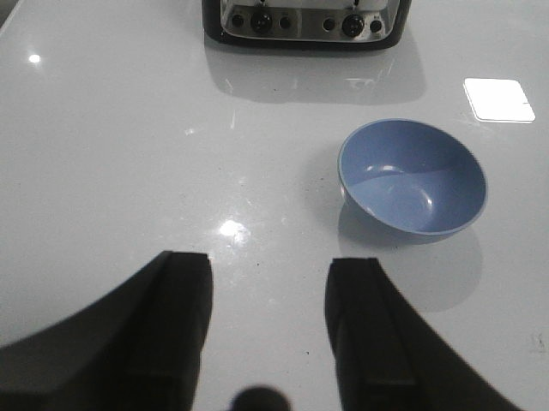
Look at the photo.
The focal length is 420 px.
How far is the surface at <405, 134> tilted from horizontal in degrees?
64

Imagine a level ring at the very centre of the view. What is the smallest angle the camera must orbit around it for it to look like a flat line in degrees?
56

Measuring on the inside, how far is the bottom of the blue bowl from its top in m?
0.055

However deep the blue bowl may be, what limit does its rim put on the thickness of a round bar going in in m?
0.128

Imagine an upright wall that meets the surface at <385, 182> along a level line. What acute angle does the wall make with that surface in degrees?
77

